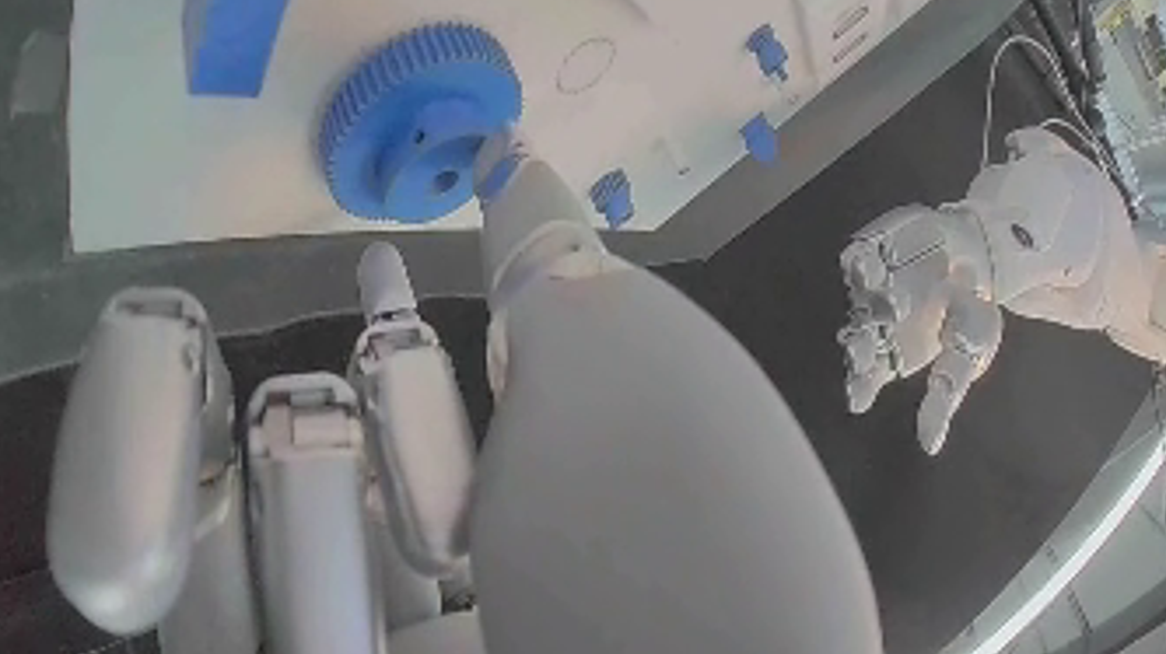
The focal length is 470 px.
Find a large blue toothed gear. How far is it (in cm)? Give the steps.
Pixel: (404, 134)
Endpoints: (359, 214), (472, 29)
Size in pixels = √((472 - 359)² + (214 - 29)²) = 217 px
Physical size ≈ 5.2 cm
Distance = focal length × physical size / size in pixels = 470 × 5.2 / 217 = 11.3 cm
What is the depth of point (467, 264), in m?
0.26
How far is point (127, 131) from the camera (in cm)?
8.1
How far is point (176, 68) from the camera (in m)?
0.08
